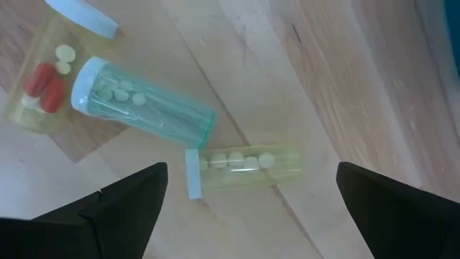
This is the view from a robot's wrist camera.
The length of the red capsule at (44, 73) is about 0.7 inches.
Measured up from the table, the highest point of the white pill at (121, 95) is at 0.7 inches.
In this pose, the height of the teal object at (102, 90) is 1.0 inches.
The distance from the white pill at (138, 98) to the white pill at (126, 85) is 0.3 inches.
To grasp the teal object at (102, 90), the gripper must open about 0.9 inches.
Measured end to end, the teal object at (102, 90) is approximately 2.5 inches.
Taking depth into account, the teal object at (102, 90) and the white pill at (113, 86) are 0.2 inches apart.
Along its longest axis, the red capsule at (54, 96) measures 0.7 inches.
